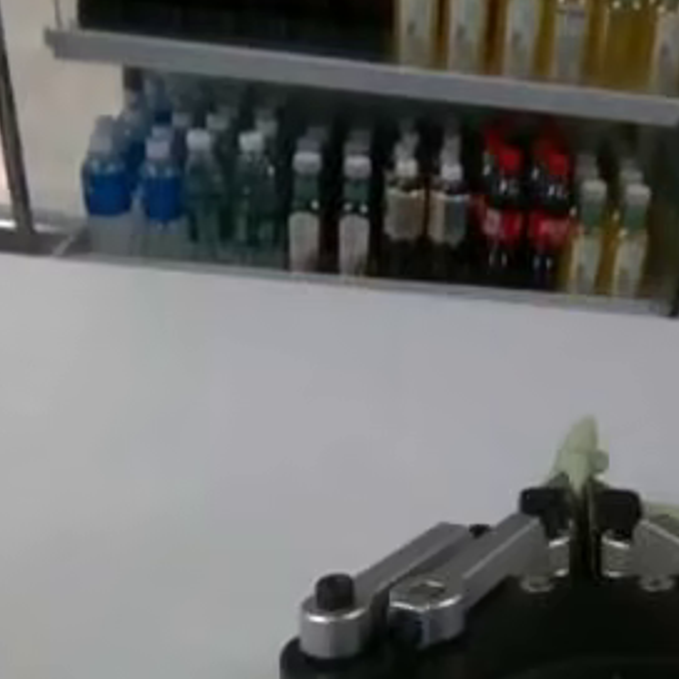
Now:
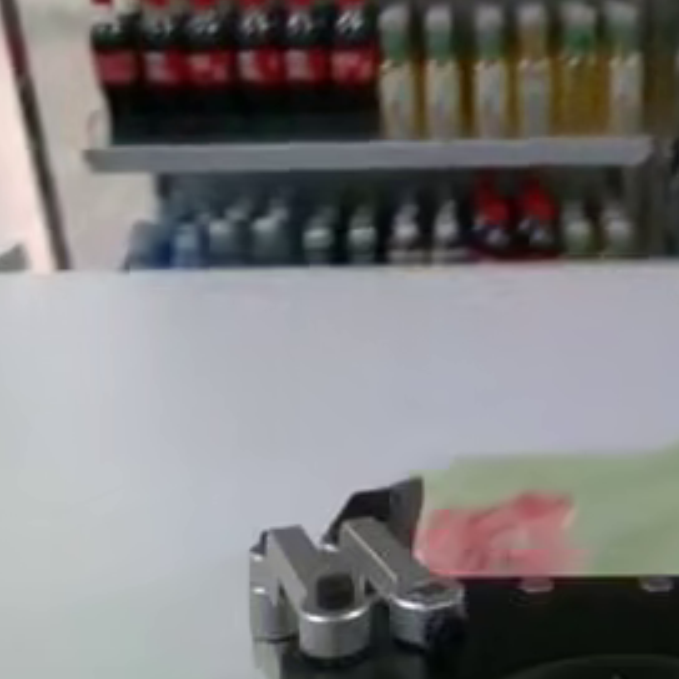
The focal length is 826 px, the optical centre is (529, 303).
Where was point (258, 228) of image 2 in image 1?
[242, 144]
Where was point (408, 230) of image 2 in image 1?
[408, 167]
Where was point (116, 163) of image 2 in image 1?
[82, 50]
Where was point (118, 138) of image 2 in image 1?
[87, 21]
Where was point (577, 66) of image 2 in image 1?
[619, 8]
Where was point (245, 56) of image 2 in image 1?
out of view
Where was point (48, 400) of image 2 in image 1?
[15, 508]
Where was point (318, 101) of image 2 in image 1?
[324, 9]
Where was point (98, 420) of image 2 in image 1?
[89, 559]
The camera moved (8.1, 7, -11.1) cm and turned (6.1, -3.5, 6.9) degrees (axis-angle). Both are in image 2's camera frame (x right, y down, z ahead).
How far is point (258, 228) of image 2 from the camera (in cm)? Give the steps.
In image 1: (242, 144)
Lens distortion: small
With the camera's turn undone = (242, 144) rotated by (-6.1, 3.5, -6.9) degrees = (289, 267)
Parallax in y = 267 − 228 = 39 px
Pixels from centre = 267 − 303 = -36 px
Depth = (focal length × move down − pixels from centre × move ahead) / parallax = (826 × 7 − (-36) × (-11.1)) / 39 = (5782 − 399.6) / 39 = 5382.4 / 39 = 138.0 cm
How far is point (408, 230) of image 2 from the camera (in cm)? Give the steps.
In image 1: (408, 167)
Lens distortion: small
With the camera's turn undone = (408, 167) rotated by (-6.1, 3.5, -6.9) degrees = (450, 269)
Parallax in x = 450 − 408 = 42 px
Pixels from centre = 450 − 529 = -79 px
Depth = (focal length × move right − pixels from centre × move ahead) / parallax = (826 × 8.1 − (-79) × (-11.1)) / 42 = (6690.6 − 876.9) / 42 = 5813.7 / 42 = 138.4 cm
